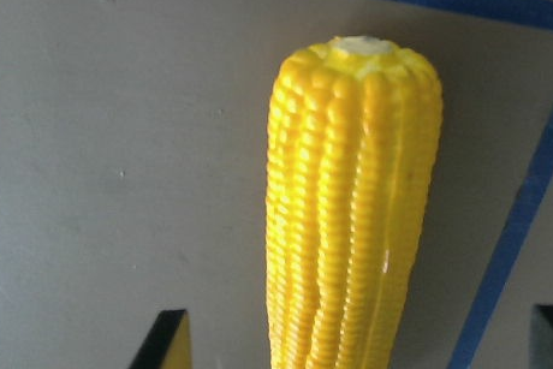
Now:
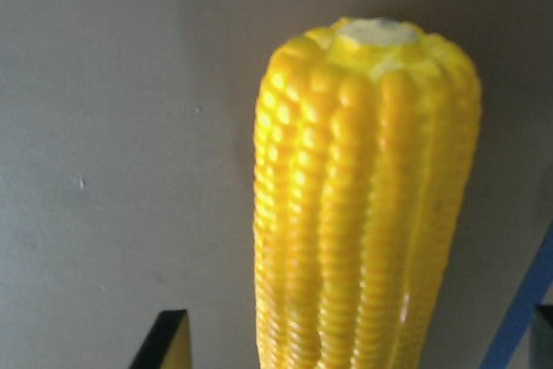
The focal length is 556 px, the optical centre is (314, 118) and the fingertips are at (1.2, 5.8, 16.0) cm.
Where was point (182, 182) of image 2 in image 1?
[205, 172]
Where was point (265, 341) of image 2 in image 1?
[273, 300]
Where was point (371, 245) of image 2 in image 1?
[358, 206]
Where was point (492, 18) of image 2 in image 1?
[454, 37]
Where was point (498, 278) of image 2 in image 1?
[469, 257]
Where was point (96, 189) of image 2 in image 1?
[134, 178]
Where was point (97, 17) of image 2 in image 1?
[143, 37]
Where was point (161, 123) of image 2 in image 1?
[190, 122]
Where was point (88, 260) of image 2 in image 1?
[123, 241]
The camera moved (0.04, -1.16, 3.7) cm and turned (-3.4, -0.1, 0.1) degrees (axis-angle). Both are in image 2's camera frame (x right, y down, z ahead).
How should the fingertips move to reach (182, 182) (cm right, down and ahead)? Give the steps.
Match in image 1: (205, 172)
Lens distortion: small
Corrected for the turn = (205, 172) rotated by (3.4, 0.1, -0.1) degrees = (207, 139)
Shift in y = 139 − 182 = -43 px
Pixels from centre = 139 − 118 = 21 px
Depth = (focal length × move down − pixels from centre × move ahead) ÷ shift = (556 × (-1.16) − 21 × 3.7) ÷ (-43) = (-644.96 − 77.7) ÷ (-43) = -722.66 ÷ (-43) = 16.8 cm
Right of the camera = (x − centre x) × depth ÷ focal length = (182 − 314) × 16.8 ÷ 556 = -4.0 cm
Down from the camera = (y − centre y) × depth ÷ focal length = (182 − 118) × 16.8 ÷ 556 = 1.9 cm
From the fingertips = (right, down, depth) − fingertips = (-4.0, 1.9, 16.8) − (1.2, 5.8, 16.0) = (-5.2, -3.9, 0.8) cm
Between the fingers? no
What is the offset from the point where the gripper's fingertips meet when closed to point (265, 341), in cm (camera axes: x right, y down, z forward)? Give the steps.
Match in image 1: (273, 300)
Lens distortion: small
Corrected for the turn = (273, 300) rotated by (3.4, 0.1, -0.1) degrees = (275, 264)
Shift in y = 264 − 341 = -77 px
Pixels from centre = 264 − 118 = 146 px
Depth = (focal length × move down − pixels from centre × move ahead) ÷ shift = (556 × (-1.16) − 146 × 3.7) ÷ (-77) = (-644.96 − 540.2) ÷ (-77) = -1185.16 ÷ (-77) = 15.4 cm
Right of the camera = (x − centre x) × depth ÷ focal length = (265 − 314) × 15.4 ÷ 556 = -1.4 cm
Down from the camera = (y − centre y) × depth ÷ focal length = (341 − 118) × 15.4 ÷ 556 = 6.2 cm
From the fingertips = (right, down, depth) − fingertips = (-1.4, 6.2, 15.4) − (1.2, 5.8, 16.0) = (-2.6, 0.4, -0.6) cm
Between the fingers? maybe
